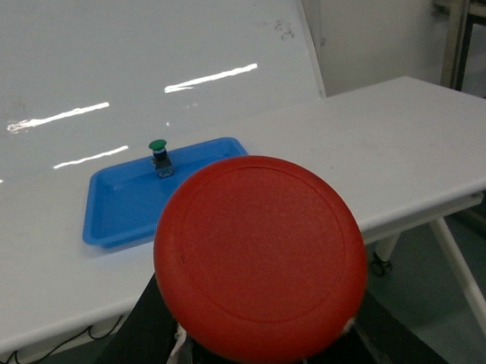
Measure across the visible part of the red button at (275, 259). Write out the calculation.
True size ≈ 3.8 cm
Edge pixels: (154, 259), (364, 259)
Size in the image = 364 − 154 = 210 px
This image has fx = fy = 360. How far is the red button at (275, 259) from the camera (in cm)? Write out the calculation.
Distance from the camera = focal length × true size / size in the image = 360 × 3.8 / 210 = 6.5 cm
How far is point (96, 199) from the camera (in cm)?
67.5
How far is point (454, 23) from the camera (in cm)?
122.0
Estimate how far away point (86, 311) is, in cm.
48.3
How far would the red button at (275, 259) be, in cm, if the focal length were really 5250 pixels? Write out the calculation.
Distance from the camera = focal length × true size / size in the image = 5250 × 3.8 / 210 = 95.0 cm
